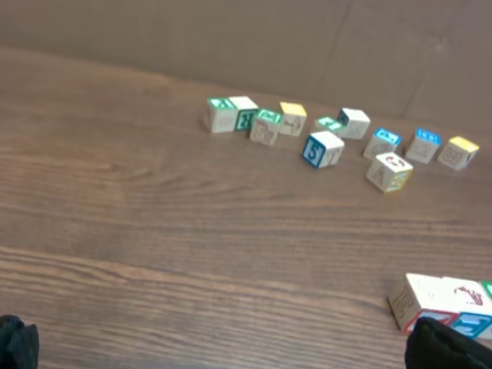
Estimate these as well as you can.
How much further along its pointing direction must the tool tip go to reach the level of the small cube at (323,148)? 329mm
Estimate the distance between the fingertips and the teal-faced cube at (267,120). 371mm
The gripper must shift which way to line up with the small cube at (323,148), left or right? right
